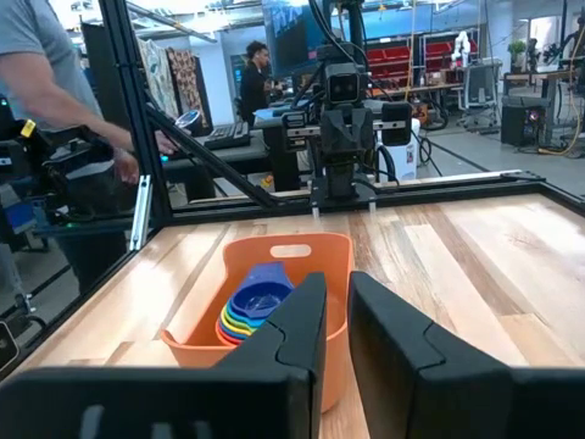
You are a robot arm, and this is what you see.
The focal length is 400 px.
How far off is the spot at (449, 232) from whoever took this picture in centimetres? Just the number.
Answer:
60.8
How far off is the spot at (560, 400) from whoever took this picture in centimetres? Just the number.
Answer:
3.3
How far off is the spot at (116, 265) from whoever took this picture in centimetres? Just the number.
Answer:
63.6
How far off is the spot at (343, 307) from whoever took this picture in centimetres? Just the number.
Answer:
43.0
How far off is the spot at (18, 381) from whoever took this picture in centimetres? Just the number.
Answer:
3.4
